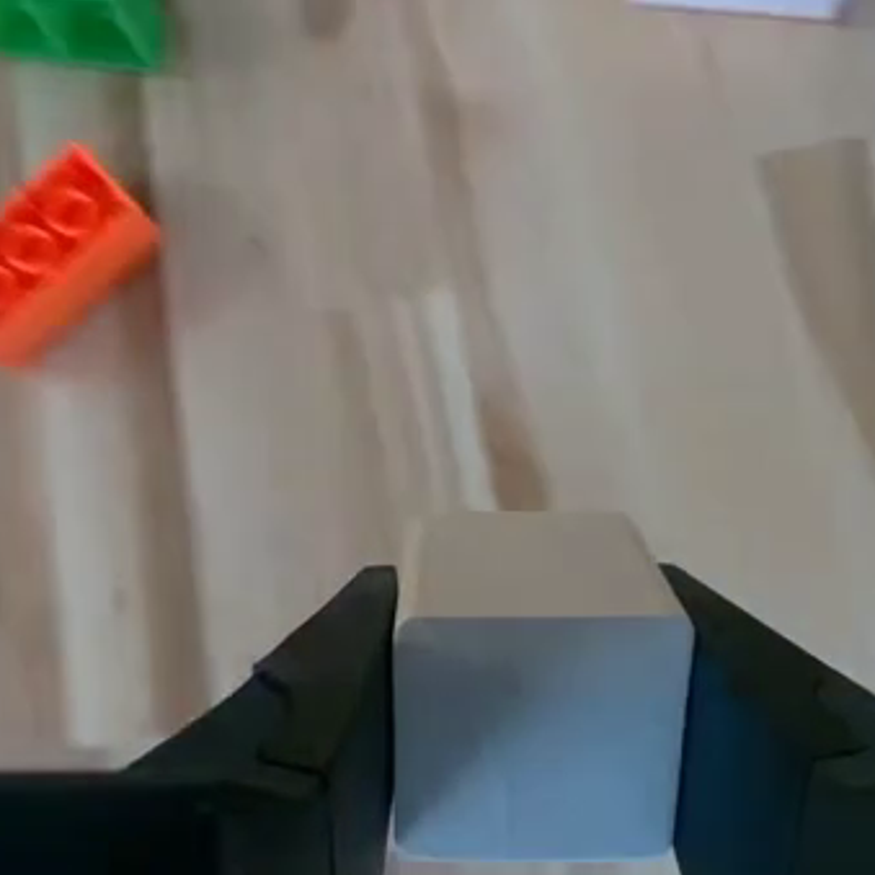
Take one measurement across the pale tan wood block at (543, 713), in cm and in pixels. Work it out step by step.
Real size ≈ 4.0 cm
Edge pixels: (543, 514), (543, 860)
Size in the image = 860 − 514 = 346 px
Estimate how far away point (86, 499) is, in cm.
24.9
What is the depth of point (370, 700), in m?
0.08
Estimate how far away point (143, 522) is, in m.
0.24
